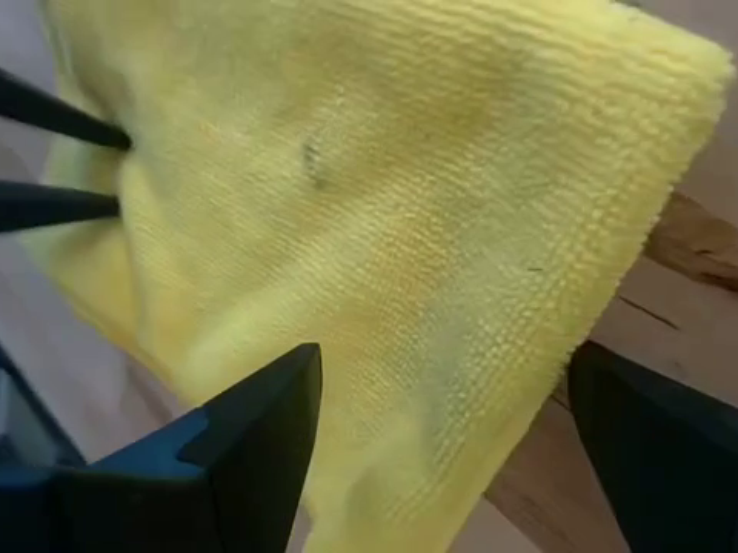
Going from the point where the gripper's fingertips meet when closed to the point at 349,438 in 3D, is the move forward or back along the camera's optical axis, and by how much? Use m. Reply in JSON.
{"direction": "forward", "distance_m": 0.031}

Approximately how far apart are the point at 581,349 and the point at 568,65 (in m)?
0.05

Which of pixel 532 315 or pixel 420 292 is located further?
pixel 420 292

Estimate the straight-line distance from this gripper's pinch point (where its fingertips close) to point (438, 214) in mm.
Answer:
33

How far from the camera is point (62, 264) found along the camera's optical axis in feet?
0.68

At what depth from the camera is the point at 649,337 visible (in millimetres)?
88

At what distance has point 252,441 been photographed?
0.228ft

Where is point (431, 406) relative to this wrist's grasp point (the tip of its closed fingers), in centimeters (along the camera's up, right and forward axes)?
(-1.2, -0.3, 0.9)

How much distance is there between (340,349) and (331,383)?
1.1 centimetres

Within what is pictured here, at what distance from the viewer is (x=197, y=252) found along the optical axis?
161 millimetres

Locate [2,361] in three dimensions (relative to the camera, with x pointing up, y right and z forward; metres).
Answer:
(-0.046, -0.197, 0.277)

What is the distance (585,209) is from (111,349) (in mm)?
189

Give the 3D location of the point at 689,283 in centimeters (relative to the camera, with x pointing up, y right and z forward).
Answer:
(-0.1, 5.6, 8.3)

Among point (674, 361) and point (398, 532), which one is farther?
point (398, 532)

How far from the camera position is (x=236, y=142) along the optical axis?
0.466 ft

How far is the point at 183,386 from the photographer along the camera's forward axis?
0.573 ft

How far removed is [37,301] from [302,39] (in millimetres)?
190

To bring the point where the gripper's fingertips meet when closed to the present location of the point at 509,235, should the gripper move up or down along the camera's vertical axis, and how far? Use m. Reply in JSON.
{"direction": "up", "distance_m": 0.027}

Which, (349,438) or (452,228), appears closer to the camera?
(452,228)

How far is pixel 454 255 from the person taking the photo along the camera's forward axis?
10.9cm

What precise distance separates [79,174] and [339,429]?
0.445ft

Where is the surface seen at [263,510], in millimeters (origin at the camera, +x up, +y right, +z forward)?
(-35, -15, 74)

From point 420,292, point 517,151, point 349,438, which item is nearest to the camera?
point 517,151

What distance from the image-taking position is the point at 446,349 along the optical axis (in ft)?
0.37

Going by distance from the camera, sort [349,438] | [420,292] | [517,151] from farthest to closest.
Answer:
[349,438]
[420,292]
[517,151]

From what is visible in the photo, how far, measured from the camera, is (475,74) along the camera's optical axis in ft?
0.31

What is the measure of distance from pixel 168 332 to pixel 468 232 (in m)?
0.12
